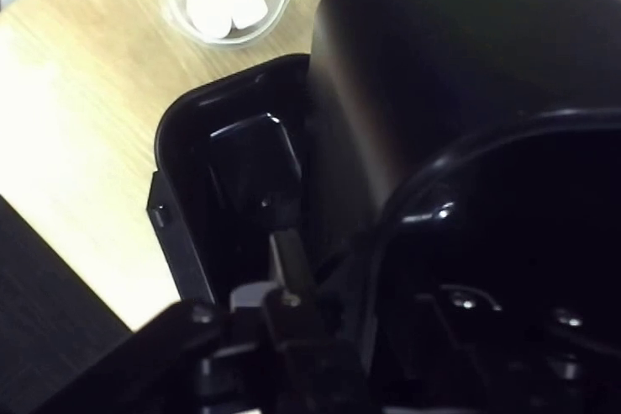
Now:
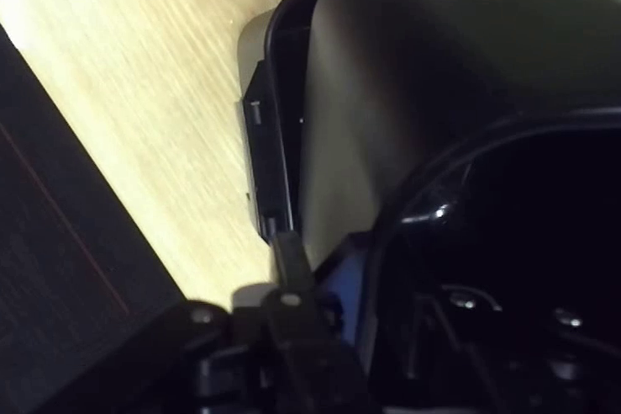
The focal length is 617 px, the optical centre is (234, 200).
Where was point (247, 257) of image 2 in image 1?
hidden
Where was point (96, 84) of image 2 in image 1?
[70, 210]
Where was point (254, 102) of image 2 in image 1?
[157, 207]
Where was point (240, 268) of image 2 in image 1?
hidden
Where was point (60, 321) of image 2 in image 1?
out of view
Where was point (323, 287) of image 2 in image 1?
on the gripper
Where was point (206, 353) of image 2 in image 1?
on the gripper
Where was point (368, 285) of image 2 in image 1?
on the gripper
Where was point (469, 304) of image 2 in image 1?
on the gripper
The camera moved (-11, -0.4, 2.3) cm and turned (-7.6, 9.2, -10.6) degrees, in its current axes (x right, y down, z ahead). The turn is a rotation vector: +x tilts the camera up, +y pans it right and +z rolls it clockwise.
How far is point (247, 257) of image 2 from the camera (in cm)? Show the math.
Same point in image 1: hidden, so can't triangulate
Depth by eye ≈ 52.6 cm
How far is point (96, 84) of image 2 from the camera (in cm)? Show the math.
Same point in image 1: (70, 210)
Lens distortion: small
With the camera's turn undone = (70, 210) rotated by (7.6, -9.2, 10.6) degrees = (-35, 84)
Shift in x = -35 - 96 = -131 px
Pixels from centre = -35 - 234 = -269 px
Depth = (focal length * move right - pixels from centre * move ahead) / shift = (617 * (-11) - (-269) * 2.3) / (-131) = (-6787 - (-618.7)) / (-131) = -6168.3 / (-131) = 47.1 cm
